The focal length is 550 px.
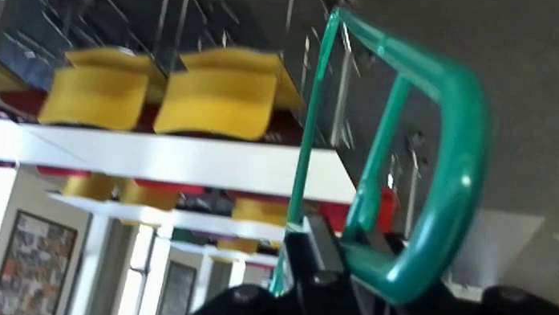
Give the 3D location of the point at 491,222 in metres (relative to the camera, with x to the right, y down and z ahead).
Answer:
(2.007, 0.633, 5.412)

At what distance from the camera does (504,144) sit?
356.2 centimetres

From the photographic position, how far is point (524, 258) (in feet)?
21.675

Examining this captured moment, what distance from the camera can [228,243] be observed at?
18.583ft

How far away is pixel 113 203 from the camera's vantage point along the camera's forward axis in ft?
13.620

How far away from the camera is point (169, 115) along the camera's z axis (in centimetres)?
207.6

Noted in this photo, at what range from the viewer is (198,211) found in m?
4.206

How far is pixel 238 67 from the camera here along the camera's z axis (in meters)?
2.091

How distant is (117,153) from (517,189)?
311.9 cm

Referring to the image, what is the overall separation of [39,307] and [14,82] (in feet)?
10.764

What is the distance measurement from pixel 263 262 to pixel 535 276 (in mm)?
3811

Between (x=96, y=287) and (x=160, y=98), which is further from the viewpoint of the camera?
(x=96, y=287)

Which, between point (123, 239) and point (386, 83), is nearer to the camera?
point (386, 83)

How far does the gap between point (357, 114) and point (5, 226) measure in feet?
11.221

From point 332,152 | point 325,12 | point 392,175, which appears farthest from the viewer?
point 392,175

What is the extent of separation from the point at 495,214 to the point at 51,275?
14.233ft

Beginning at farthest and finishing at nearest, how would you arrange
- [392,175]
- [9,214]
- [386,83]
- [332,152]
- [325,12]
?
[9,214] > [392,175] > [386,83] > [325,12] > [332,152]

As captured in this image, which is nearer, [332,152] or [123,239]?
[332,152]

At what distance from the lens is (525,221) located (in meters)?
5.159

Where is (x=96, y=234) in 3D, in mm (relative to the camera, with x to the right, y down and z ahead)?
(-2044, 856, 5946)

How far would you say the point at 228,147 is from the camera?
85.47 inches

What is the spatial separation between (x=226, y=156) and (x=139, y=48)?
1223 mm

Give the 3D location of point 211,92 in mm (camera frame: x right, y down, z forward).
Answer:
(-253, -236, 2014)
